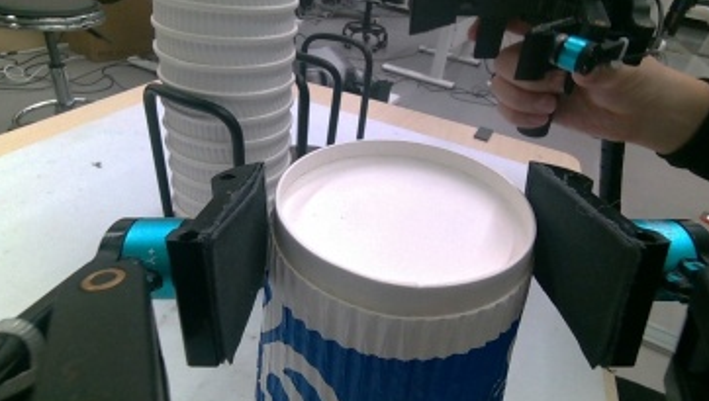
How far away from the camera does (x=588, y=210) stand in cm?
7.7

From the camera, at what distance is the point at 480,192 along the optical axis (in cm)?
9.7

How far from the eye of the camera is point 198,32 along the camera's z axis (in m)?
0.204

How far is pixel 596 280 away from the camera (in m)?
0.075

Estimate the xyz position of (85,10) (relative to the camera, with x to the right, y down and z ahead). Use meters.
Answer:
(-0.795, -0.561, 1.227)

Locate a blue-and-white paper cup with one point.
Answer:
(400, 274)

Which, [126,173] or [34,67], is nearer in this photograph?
[126,173]

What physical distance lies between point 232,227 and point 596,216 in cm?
6.5

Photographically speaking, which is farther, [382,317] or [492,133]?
[492,133]

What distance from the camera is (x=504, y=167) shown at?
19.44 inches

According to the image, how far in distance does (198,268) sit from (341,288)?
0.024 m

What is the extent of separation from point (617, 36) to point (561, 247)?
172mm

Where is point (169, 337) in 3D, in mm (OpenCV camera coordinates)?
(-107, 80, 249)

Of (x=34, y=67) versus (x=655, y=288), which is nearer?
(x=655, y=288)

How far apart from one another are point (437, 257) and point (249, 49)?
6.79 inches

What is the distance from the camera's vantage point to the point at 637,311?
0.069m

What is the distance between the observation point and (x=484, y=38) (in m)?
0.278

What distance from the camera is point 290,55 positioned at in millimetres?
237
